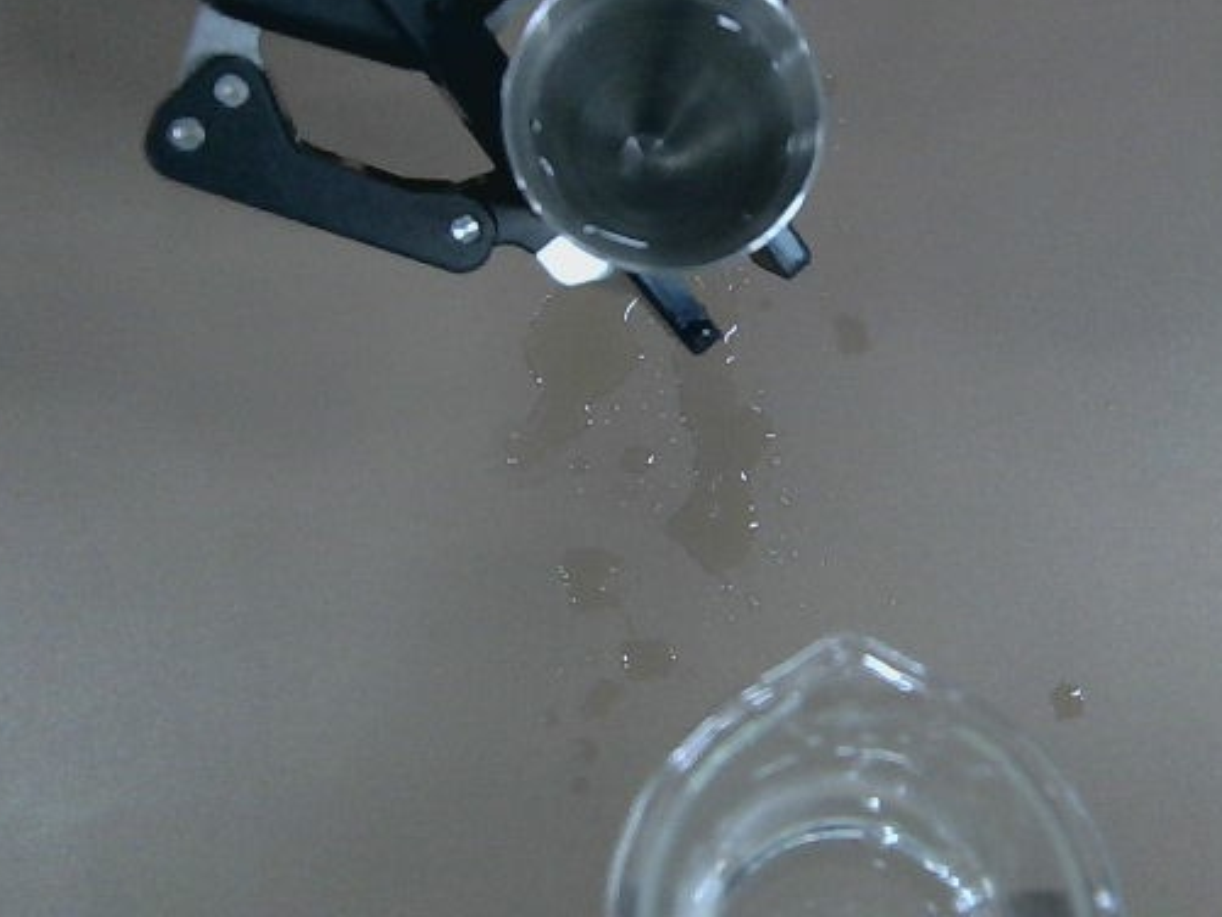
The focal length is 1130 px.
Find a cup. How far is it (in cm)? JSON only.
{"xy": [662, 86], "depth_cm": 18.8}
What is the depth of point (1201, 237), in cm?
38.8
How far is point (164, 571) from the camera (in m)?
0.373
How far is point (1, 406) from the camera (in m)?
0.370
